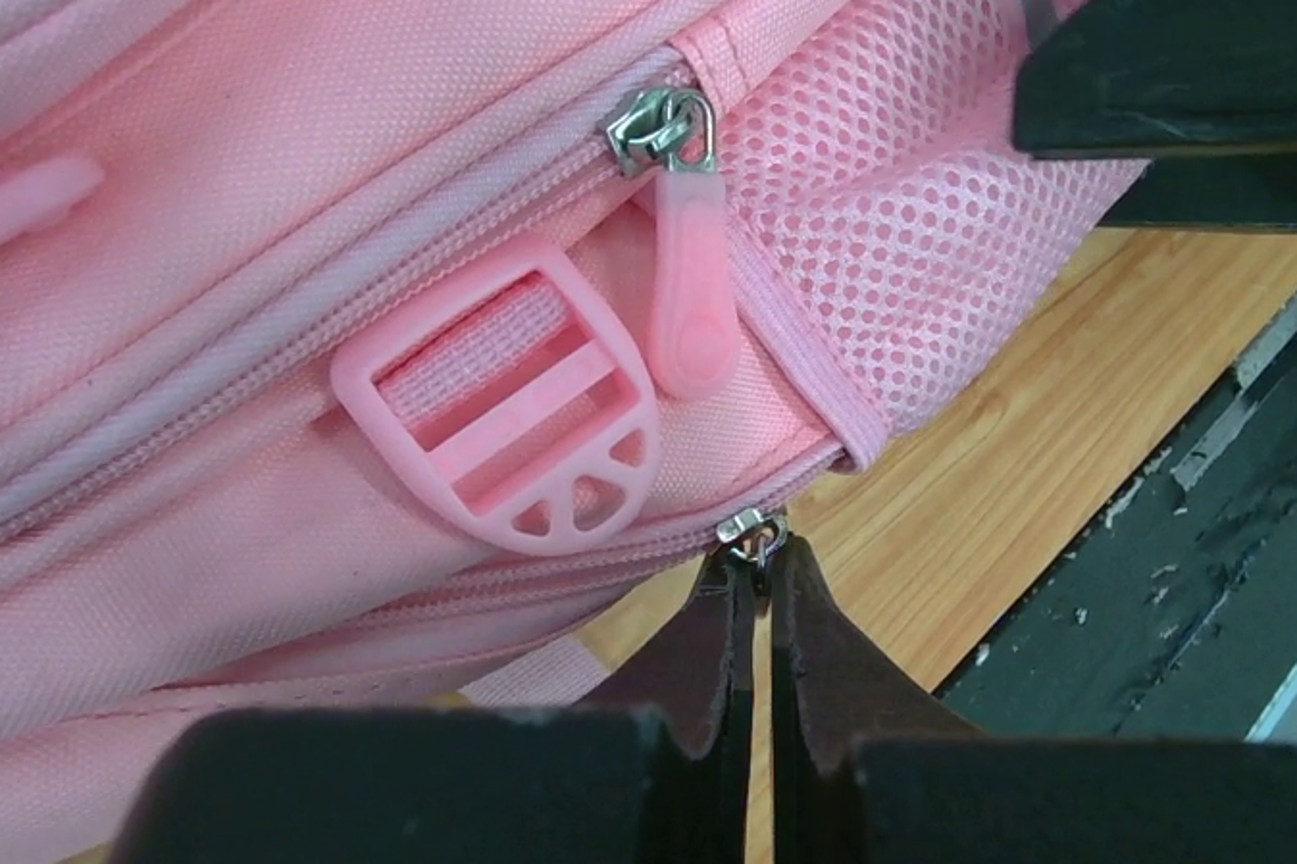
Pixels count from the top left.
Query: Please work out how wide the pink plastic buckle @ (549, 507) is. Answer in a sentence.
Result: A grasp on the pink plastic buckle @ (549, 507) requires a jaw opening of about 0.034 m.
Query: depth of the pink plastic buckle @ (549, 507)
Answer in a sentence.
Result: The depth of the pink plastic buckle @ (549, 507) is 0.115 m.
